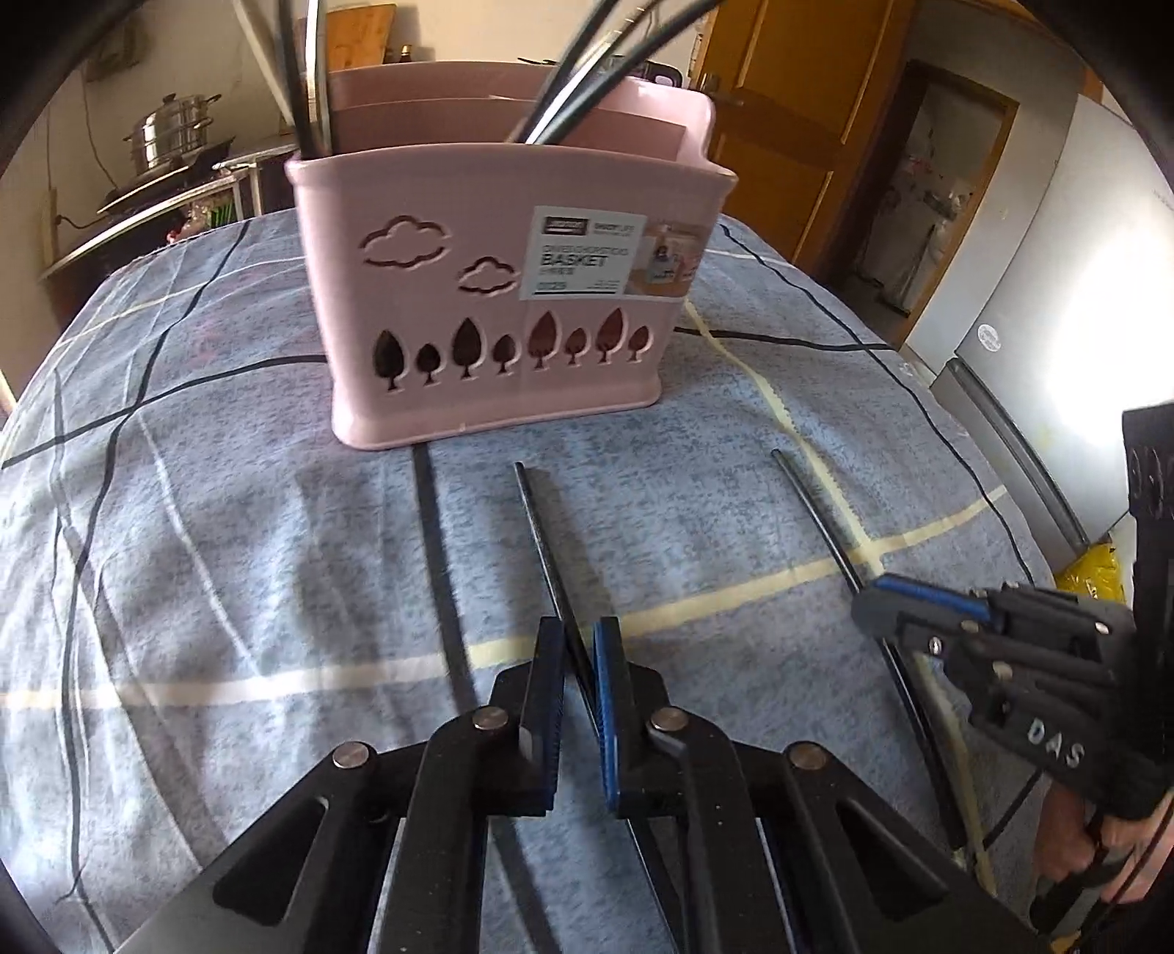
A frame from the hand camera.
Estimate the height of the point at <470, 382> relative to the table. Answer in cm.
Its height is 1.6 cm.
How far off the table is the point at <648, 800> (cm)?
It's 4.6 cm up.
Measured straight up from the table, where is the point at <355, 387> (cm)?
Its height is 2.1 cm.
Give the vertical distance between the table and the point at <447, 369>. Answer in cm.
It's 2.3 cm up.
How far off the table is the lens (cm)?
It's 12.4 cm up.
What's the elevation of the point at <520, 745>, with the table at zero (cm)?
It's 3.7 cm up.
